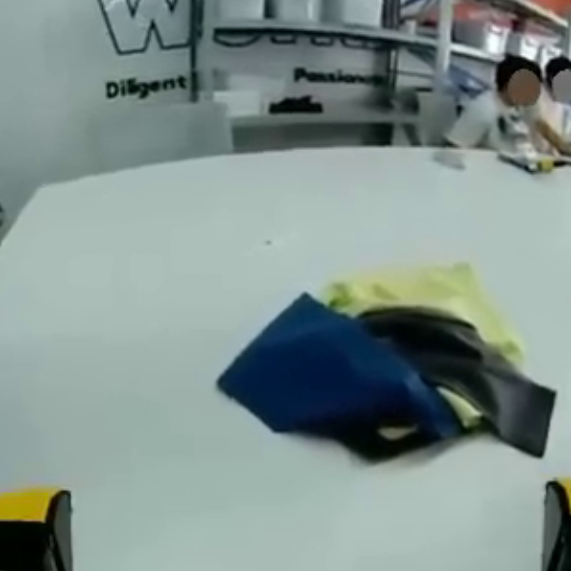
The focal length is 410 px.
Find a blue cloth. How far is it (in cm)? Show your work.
Pixel: (317, 374)
Edge pixels: (316, 434), (386, 347)
Apparent span = sqrt((386 - 316)^2 + (434 - 347)^2) = 112 px
True span: about 8.9 cm
Depth = focal length * true span / apparent span = 410 * 8.9 / 112 = 32.6 cm
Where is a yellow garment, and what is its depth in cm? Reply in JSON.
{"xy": [453, 290], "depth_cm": 49.2}
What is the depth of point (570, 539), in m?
0.066
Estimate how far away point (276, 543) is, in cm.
23.7
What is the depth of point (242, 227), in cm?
65.0
